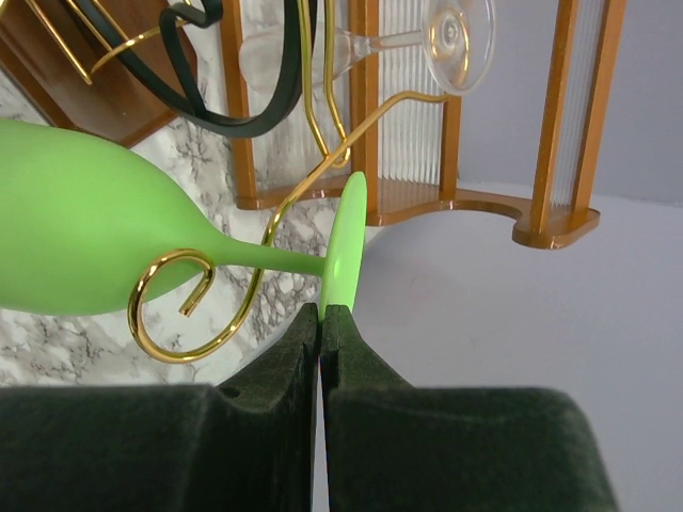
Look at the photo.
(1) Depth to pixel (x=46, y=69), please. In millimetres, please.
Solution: 302 mm.
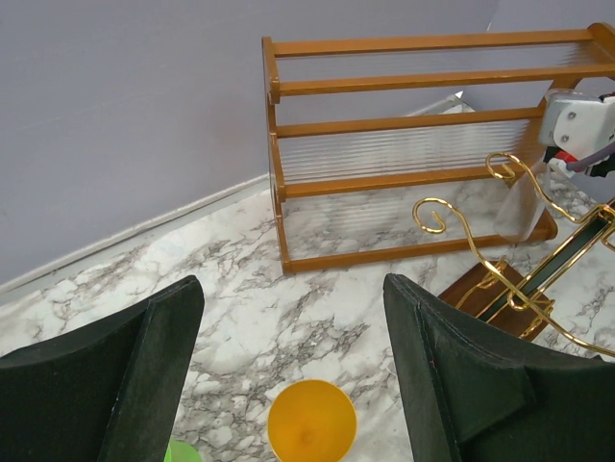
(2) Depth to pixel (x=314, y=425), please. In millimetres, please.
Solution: 402 mm.
